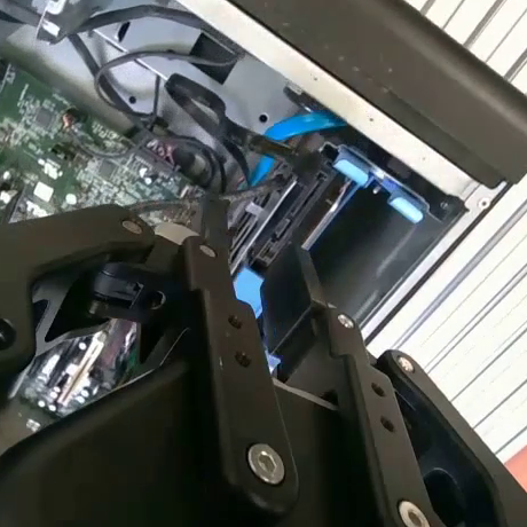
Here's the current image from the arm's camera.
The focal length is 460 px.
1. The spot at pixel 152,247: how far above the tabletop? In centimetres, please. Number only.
24.5
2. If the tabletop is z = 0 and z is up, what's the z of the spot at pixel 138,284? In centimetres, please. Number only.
25.5
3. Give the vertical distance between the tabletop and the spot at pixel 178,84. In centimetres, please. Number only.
11.7
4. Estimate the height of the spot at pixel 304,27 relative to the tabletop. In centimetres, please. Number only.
15.0
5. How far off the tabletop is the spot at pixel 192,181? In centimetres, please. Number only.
0.0
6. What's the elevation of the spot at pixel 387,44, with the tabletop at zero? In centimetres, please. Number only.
15.0
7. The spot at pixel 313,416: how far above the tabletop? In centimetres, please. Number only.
27.8
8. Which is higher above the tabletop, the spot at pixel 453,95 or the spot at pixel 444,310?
spot at pixel 453,95
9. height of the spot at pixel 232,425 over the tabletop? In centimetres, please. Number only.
29.5
